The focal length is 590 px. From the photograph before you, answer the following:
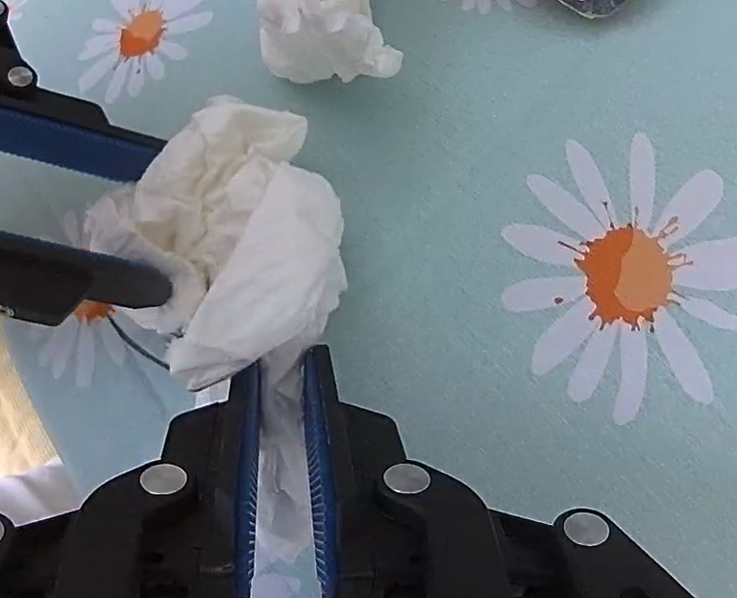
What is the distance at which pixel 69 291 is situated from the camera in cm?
11.9

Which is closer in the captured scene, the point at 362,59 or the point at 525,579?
the point at 525,579

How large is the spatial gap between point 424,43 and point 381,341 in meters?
0.084

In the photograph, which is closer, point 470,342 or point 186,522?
point 186,522

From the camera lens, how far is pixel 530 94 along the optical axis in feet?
0.477

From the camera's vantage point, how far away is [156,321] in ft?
0.456

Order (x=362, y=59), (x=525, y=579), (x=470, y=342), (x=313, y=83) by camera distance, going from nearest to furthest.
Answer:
1. (x=525, y=579)
2. (x=362, y=59)
3. (x=470, y=342)
4. (x=313, y=83)

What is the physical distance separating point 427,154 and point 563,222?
0.131 ft

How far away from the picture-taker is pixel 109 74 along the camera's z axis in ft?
0.636

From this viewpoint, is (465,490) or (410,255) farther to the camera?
(410,255)

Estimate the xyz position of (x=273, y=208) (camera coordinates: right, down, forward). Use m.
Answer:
(-0.020, -0.019, 0.125)

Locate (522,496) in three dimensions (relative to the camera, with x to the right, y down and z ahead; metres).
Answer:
(0.036, 0.046, 0.128)

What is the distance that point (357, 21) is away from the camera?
11.3cm

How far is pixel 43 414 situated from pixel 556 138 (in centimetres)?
17.5

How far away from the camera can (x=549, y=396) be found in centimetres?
13.1

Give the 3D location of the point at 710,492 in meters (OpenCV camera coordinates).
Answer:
(0.080, 0.046, 0.115)

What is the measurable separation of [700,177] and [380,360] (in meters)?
0.092

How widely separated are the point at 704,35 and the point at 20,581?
0.189 metres

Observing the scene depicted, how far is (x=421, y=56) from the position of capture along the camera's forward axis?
0.157 m

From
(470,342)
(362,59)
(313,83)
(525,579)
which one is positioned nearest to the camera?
(525,579)

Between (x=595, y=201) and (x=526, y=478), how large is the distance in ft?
0.219

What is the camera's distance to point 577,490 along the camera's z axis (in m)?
0.125

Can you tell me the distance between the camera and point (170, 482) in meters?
0.079
